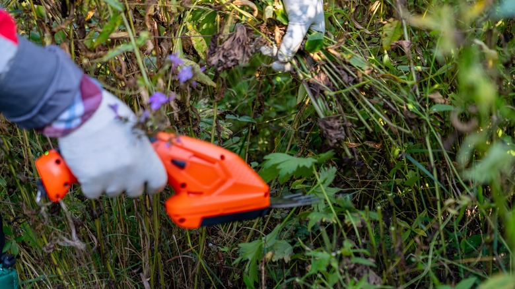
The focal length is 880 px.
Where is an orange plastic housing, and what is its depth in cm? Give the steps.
Position in the image: (190, 180)
Edge pixels: (35, 166), (267, 190)
Apparent size = sqrt((267 - 35)^2 + (190 - 166)^2) = 233 px
Physical size: about 30.9 cm
Depth = focal length * physical size / apparent size = 880 * 30.9 / 233 = 116.7 cm
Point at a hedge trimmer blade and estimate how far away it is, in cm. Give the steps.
Position in the image: (293, 200)
Edge pixels: (270, 202), (319, 198)
Apparent size = sqrt((319 - 270)^2 + (202 - 198)^2) = 49 px
Physical size: about 7.0 cm
Depth = focal length * physical size / apparent size = 880 * 7.0 / 49 = 125.7 cm
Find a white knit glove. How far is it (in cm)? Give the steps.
Position in the image: (112, 154)
Edge pixels: (83, 123), (152, 193)
Apparent size = sqrt((152 - 83)^2 + (193 - 123)^2) = 98 px
Physical size: about 12.1 cm
Depth = focal length * physical size / apparent size = 880 * 12.1 / 98 = 108.7 cm
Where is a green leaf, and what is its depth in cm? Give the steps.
Position in the image: (286, 167)
Edge pixels: (263, 167), (315, 161)
Apparent size = sqrt((315 - 263)^2 + (167 - 161)^2) = 52 px
Physical size: about 7.6 cm
Depth = focal length * physical size / apparent size = 880 * 7.6 / 52 = 128.6 cm
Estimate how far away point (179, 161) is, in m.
1.15
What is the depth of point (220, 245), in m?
1.50
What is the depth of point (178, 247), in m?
1.48
